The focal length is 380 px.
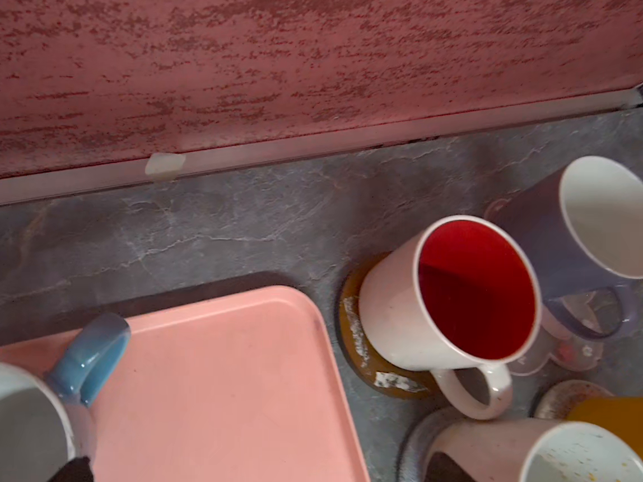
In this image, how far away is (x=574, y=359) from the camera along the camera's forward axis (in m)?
0.36

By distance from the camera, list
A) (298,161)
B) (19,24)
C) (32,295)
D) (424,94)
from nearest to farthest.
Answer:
(19,24), (32,295), (298,161), (424,94)

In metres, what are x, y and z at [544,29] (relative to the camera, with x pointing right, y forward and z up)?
(0.181, 0.364, 0.165)

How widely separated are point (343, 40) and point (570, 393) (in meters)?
0.32

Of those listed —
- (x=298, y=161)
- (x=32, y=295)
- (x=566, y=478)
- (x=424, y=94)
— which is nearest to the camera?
(x=32, y=295)

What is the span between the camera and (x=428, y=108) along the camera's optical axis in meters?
0.42

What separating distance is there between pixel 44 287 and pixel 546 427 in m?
0.32

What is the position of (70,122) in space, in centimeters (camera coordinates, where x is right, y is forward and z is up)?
(-18.0, 24.8, 7.9)

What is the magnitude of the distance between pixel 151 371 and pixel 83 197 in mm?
137

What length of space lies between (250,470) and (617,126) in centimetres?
52.1

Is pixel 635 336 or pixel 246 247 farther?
pixel 635 336

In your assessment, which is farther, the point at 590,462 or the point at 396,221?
the point at 396,221

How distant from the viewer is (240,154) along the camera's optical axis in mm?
336

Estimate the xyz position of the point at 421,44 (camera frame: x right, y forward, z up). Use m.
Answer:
(0.073, 0.317, 0.141)

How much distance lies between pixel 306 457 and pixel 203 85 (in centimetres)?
25.6

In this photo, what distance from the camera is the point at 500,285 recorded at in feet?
0.88

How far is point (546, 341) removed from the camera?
0.36 meters

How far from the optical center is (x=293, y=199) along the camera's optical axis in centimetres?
32.9

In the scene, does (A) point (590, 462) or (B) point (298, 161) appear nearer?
(A) point (590, 462)

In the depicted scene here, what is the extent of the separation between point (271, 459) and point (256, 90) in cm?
25.1

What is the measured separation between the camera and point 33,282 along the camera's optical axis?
23.6 centimetres

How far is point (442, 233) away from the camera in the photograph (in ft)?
0.85

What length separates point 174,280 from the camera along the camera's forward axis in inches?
10.68
